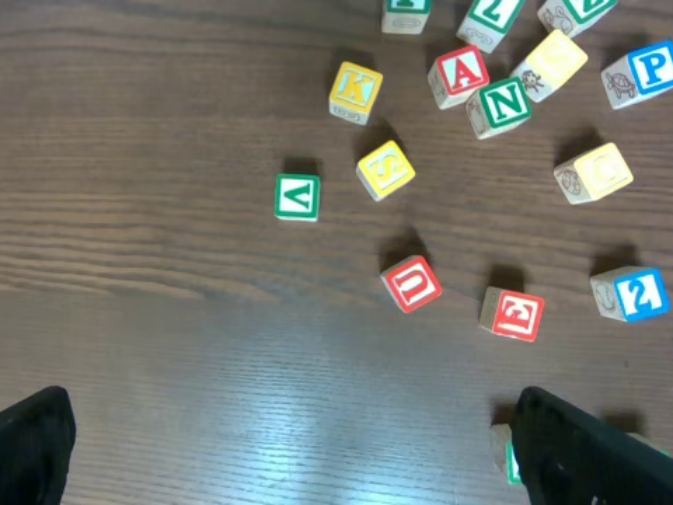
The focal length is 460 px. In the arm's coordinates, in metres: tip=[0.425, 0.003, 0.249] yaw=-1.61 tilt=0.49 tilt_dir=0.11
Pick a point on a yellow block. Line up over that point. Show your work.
Yellow block: at (557, 58)
Going straight down, the gripper lands at: (313, 306)
Gap right in the image ≈ 0.164 m
Gap up in the image ≈ 0.172 m
Image right, in the arm's axes = (cos(yaw), sin(yaw)) = (cos(-1.61), sin(-1.61)) = (-0.039, -0.999)
Image up, in the arm's axes = (-sin(yaw), cos(yaw)) = (0.999, -0.039)
Move = gap right * image right + gap up * image up = 0.164 * (-0.039, -0.999) + 0.172 * (0.999, -0.039) = (0.165, -0.171) m
Goal = tip + move = (0.425, 0.003) + (0.165, -0.171) = (0.590, -0.168) m
Distance to move = sqrt(0.165^2 + (-0.171)^2) = 0.238 m
Lined up before the move (within 0.02 m)? 0.238 >= 0.02, so no
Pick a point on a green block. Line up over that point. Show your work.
Green block: at (299, 188)
Going straight down, the gripper lands at: (313, 306)
Gap right in the image ≈ -0.009 m
Gap up in the image ≈ 0.085 m
Image right, in the arm's axes = (cos(yaw), sin(yaw)) = (cos(-1.61), sin(-1.61)) = (-0.039, -0.999)
Image up, in the arm's axes = (-sin(yaw), cos(yaw)) = (0.999, -0.039)
Move = gap right * image right + gap up * image up = -0.009 * (-0.039, -0.999) + 0.085 * (0.999, -0.039) = (0.085, 0.006) m
Goal = tip + move = (0.425, 0.003) + (0.085, 0.006) = (0.510, 0.009) m
Distance to move = sqrt(0.085^2 + 0.006^2) = 0.085 m
Lined up before the move (within 0.02 m)? 0.085 >= 0.02, so no
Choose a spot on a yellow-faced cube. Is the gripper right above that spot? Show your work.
Yellow-faced cube: at (386, 173)
Going straight down, the gripper lands at: (313, 306)
Gap right in the image ≈ 0.050 m
Gap up in the image ≈ 0.095 m
Image right, in the arm's axes = (cos(yaw), sin(yaw)) = (cos(-1.61), sin(-1.61)) = (-0.039, -0.999)
Image up, in the arm's axes = (-sin(yaw), cos(yaw)) = (0.999, -0.039)
Move = gap right * image right + gap up * image up = 0.050 * (-0.039, -0.999) + 0.095 * (0.999, -0.039) = (0.093, -0.054) m
Goal = tip + move = (0.425, 0.003) + (0.093, -0.054) = (0.518, -0.051) m
Distance to move = sqrt(0.093^2 + (-0.054)^2) = 0.108 m
Lined up (within 0.02 m)? 0.108 >= 0.02, so no
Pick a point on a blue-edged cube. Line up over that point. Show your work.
Blue-edged cube: at (628, 288)
Going straight down, the gripper lands at: (313, 306)
Gap right in the image ≈ 0.211 m
Gap up in the image ≈ 0.017 m
Image right, in the arm's axes = (cos(yaw), sin(yaw)) = (cos(-1.61), sin(-1.61)) = (-0.039, -0.999)
Image up, in the arm's axes = (-sin(yaw), cos(yaw)) = (0.999, -0.039)
Move = gap right * image right + gap up * image up = 0.211 * (-0.039, -0.999) + 0.017 * (0.999, -0.039) = (0.009, -0.211) m
Goal = tip + move = (0.425, 0.003) + (0.009, -0.211) = (0.434, -0.208) m
Distance to move = sqrt(0.009^2 + (-0.211)^2) = 0.211 m
Lined up before the move (within 0.02 m)? 0.211 >= 0.02, so no
